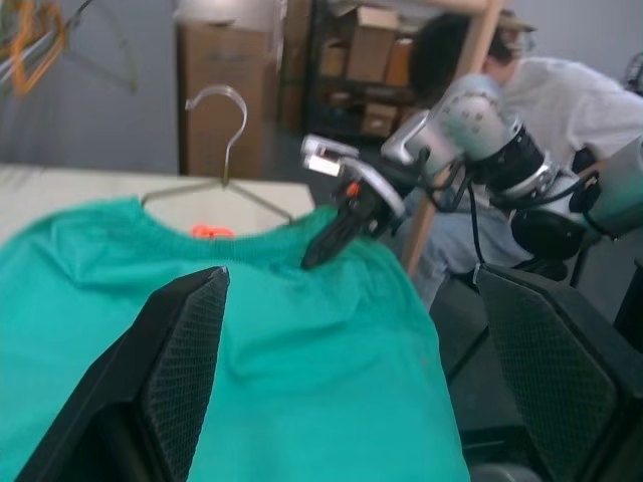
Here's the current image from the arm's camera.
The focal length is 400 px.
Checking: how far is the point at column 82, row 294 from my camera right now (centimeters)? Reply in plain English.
Somewhere near 34.6cm.
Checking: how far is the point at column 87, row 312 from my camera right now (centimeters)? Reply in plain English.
Somewhere near 33.1cm.
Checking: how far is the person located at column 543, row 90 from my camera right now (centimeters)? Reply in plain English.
Somewhere near 97.3cm.
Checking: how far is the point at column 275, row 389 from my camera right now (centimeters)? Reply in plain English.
Somewhere near 29.2cm.
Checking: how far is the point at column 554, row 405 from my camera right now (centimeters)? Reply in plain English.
Somewhere near 7.2cm.
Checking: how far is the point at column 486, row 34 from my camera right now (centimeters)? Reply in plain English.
Somewhere near 78.5cm.
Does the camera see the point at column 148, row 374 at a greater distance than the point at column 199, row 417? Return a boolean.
false
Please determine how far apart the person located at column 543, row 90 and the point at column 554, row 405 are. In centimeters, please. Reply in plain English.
It's about 111.5cm.
